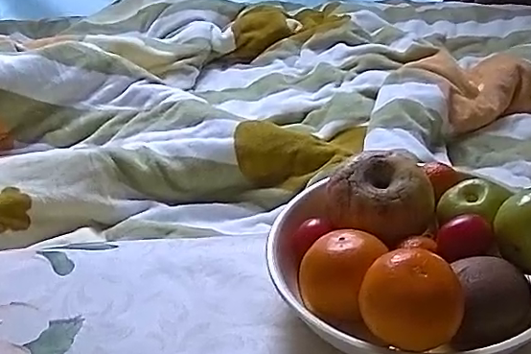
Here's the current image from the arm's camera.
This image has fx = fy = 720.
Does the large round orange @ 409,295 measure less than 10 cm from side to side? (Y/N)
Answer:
Y.
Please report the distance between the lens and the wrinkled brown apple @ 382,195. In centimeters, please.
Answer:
45.4 cm.
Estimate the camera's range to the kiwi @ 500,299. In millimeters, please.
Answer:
402 mm.
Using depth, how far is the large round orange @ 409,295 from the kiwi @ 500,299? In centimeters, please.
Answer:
6.7 cm.
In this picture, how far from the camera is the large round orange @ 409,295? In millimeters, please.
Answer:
373 mm.
